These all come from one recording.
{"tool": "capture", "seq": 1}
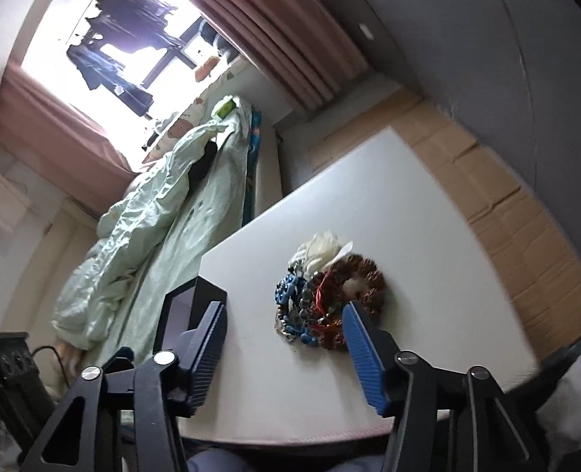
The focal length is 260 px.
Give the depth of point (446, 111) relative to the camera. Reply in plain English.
From the viewpoint of this photo, point (446, 111) is 85cm away.
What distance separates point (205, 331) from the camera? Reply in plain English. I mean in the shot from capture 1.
Along the camera's viewing axis, point (205, 331) is 10cm out.
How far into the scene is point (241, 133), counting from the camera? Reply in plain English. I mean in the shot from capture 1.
Point (241, 133) sits 112cm from the camera.
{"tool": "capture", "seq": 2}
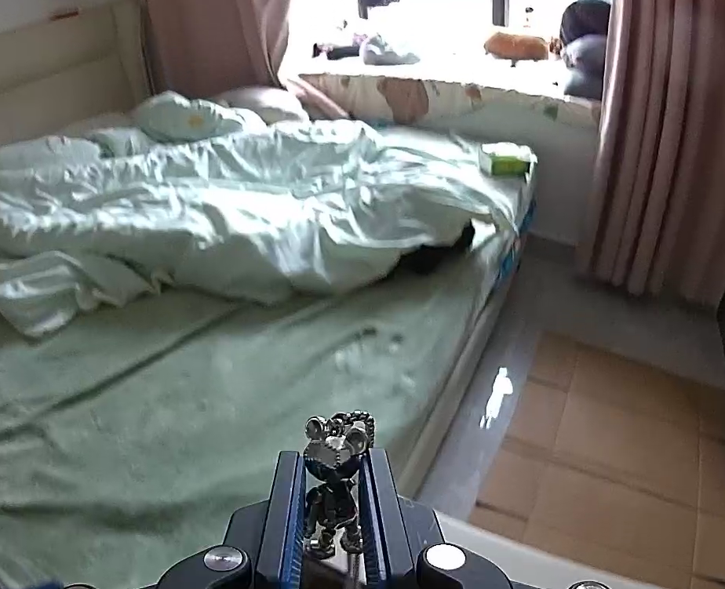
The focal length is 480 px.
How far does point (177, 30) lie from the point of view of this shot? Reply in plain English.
Seen from the camera, point (177, 30) lies at a depth of 190cm.
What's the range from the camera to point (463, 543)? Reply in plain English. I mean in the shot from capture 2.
Looking through the camera, point (463, 543) is about 44cm away.
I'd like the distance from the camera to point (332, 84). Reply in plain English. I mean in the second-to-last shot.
The camera is separated from point (332, 84) by 147cm.
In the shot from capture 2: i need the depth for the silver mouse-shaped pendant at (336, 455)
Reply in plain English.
The silver mouse-shaped pendant at (336, 455) sits 12cm from the camera.
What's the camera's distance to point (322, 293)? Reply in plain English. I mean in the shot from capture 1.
The distance from the camera to point (322, 293) is 25cm.
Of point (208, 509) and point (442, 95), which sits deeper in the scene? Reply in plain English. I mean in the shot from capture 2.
Of point (208, 509) and point (442, 95), the one farther from the camera is point (442, 95).
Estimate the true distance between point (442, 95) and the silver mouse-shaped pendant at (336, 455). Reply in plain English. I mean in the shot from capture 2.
The actual distance between point (442, 95) and the silver mouse-shaped pendant at (336, 455) is close to 178cm.
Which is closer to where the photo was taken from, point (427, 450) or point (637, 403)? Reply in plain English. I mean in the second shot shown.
From the camera's viewpoint, the closer of point (427, 450) and point (637, 403) is point (427, 450).
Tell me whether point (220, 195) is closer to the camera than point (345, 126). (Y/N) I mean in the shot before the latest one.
Y
